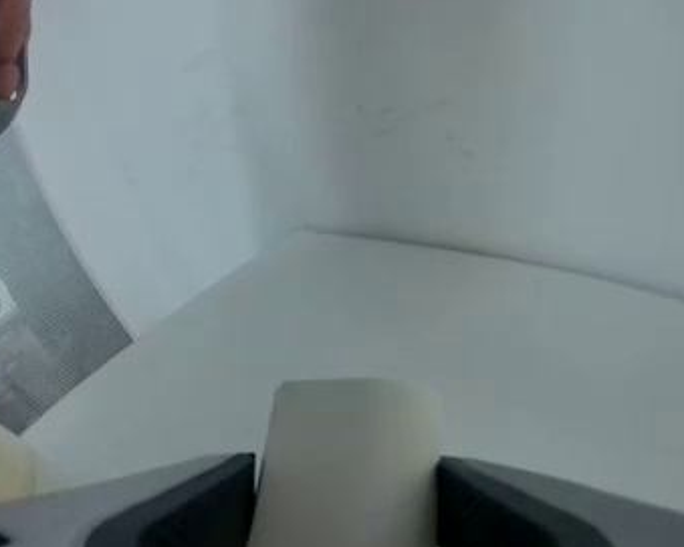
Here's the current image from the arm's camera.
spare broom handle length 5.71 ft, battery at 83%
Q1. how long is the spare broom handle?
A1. 5.71 ft

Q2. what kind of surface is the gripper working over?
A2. It's a plain white flat surface set against white walls.

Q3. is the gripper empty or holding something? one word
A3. Holding

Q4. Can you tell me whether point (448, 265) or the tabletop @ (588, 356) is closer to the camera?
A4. It looks like the tabletop @ (588, 356) is nearer.

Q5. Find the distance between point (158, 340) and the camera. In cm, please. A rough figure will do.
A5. Somewhere near 27 cm.

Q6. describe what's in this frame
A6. A gripper with black-padded fingers holds a pale, off-white object over a white surface in a corner, with part of a hand at the top left and a grey ribbed area at the left.

